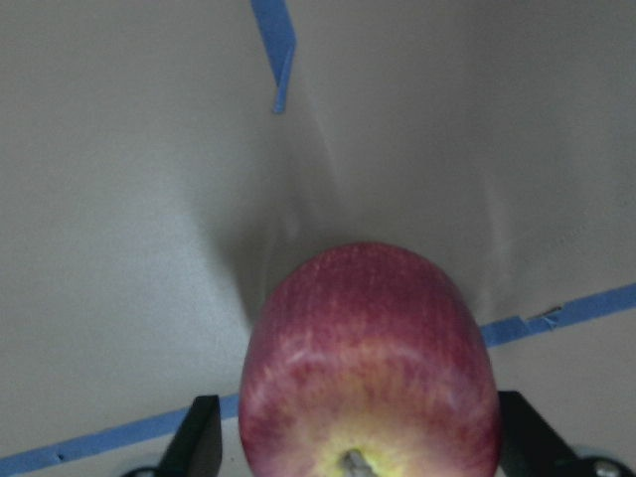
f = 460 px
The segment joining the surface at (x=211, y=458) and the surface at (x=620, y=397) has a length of 15.6 cm.
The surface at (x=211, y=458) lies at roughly 13.3 cm from the camera.
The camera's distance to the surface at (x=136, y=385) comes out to 17.5 cm.
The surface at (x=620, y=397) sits 17.9 cm from the camera.
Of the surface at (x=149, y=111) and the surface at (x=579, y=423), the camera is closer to the surface at (x=149, y=111).
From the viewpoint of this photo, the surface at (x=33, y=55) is 13.9 cm away.
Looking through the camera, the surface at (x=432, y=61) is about 14.0 cm away.
